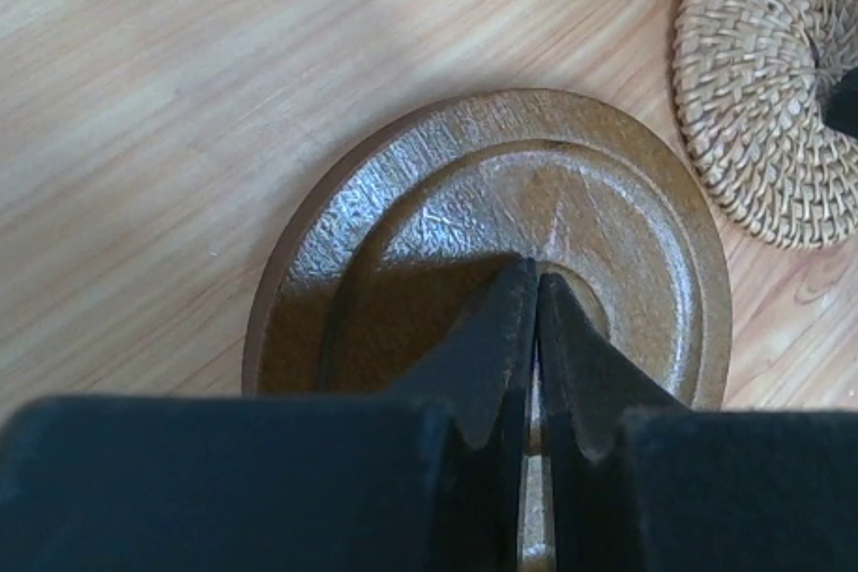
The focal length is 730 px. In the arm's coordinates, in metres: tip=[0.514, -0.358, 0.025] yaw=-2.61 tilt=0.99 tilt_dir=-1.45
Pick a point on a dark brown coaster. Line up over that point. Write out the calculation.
Dark brown coaster: at (471, 190)
Spot straight below the gripper: (516, 274)
Error right in the image ≈ -0.015 m
Error up in the image ≈ 0.017 m
Image right, in the arm's axes = (cos(yaw), sin(yaw)) = (cos(-2.61), sin(-2.61)) = (-0.862, -0.507)
Image up, in the arm's axes = (-sin(yaw), cos(yaw)) = (0.507, -0.862)
Move = error right × image right + error up × image up = -0.015 × (-0.862, -0.507) + 0.017 × (0.507, -0.862) = (0.022, -0.007) m
Goal = tip + move = (0.514, -0.358) + (0.022, -0.007) = (0.536, -0.365) m
Distance to move = √(0.022² + (-0.007)²) = 0.023 m
Already lined up (within 0.02 m)? 0.023 ≥ 0.02, so no
